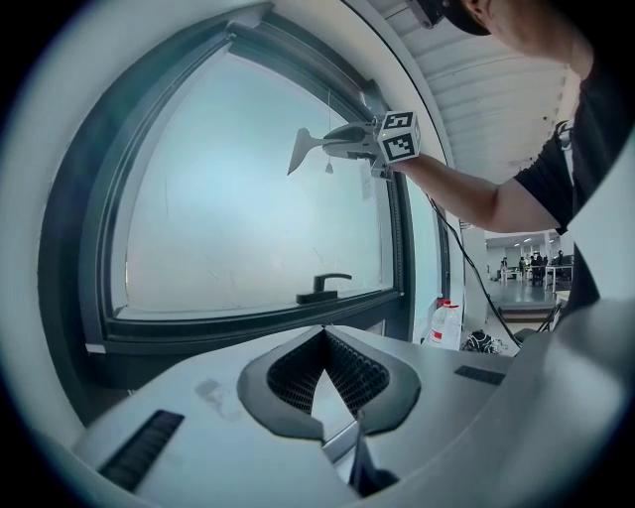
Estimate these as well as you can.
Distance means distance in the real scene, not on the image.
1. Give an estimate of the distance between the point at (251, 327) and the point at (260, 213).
22.8 cm
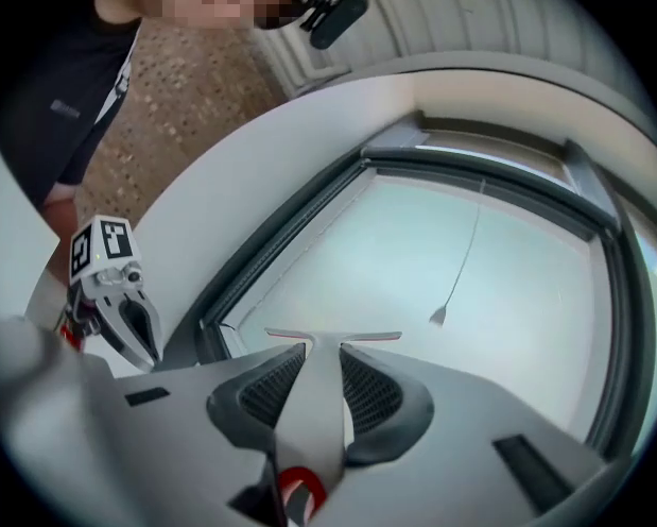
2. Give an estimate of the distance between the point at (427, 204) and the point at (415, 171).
10.8 cm
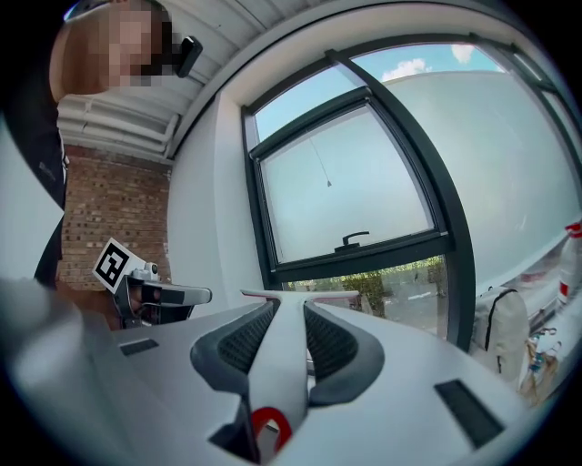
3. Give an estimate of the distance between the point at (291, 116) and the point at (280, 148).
33.7 cm
